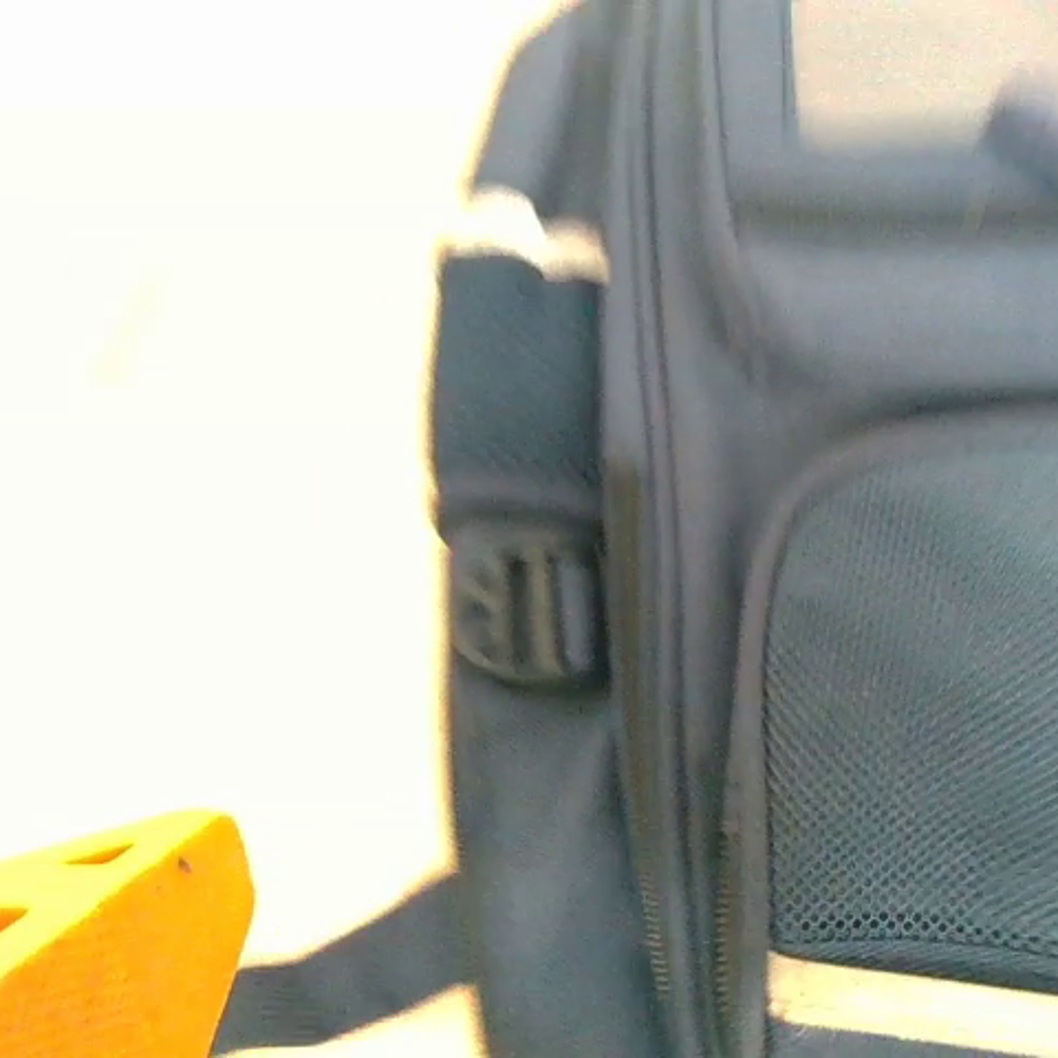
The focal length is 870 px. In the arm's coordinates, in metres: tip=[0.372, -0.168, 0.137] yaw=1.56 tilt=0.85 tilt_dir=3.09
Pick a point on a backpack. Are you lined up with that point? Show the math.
Backpack: at (900, 516)
Where the gripper would land, going straight down: (661, 865)
Offset right in the image ≈ 0.041 m
Offset up in the image ≈ 0.056 m
Image right, in the arm's axes = (cos(yaw), sin(yaw)) = (cos(1.56), sin(1.56)) = (0.011, 1.000)
Image up, in the arm's axes = (-sin(yaw), cos(yaw)) = (-1.000, 0.011)
Move = offset right · image right + offset up · image up = 0.041 · (0.011, 1.000) + 0.056 · (-1.000, 0.011) = (-0.056, 0.042) m
Goal = tip + move = (0.372, -0.168) + (-0.056, 0.042) = (0.316, -0.126) m
Length of the move = √((-0.056)² + 0.042²) = 0.070 m
Lined up (within 0.02 m)? 0.070 ≥ 0.02, so no
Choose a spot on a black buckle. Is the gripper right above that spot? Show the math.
Black buckle: at (527, 600)
Where the gripper would land, going straight down: (661, 865)
Offset right in the image ≈ -0.029 m
Offset up in the image ≈ 0.052 m
Image right, in the arm's axes = (cos(yaw), sin(yaw)) = (cos(1.56), sin(1.56)) = (0.011, 1.000)
Image up, in the arm's axes = (-sin(yaw), cos(yaw)) = (-1.000, 0.011)
Move = offset right · image right + offset up · image up = -0.029 · (0.011, 1.000) + 0.052 · (-1.000, 0.011) = (-0.052, -0.028) m
Goal = tip + move = (0.372, -0.168) + (-0.052, -0.028) = (0.320, -0.196) m
Length of the move = √((-0.052)² + (-0.028)²) = 0.059 m
Lined up (within 0.02 m)? 0.059 ≥ 0.02, so no
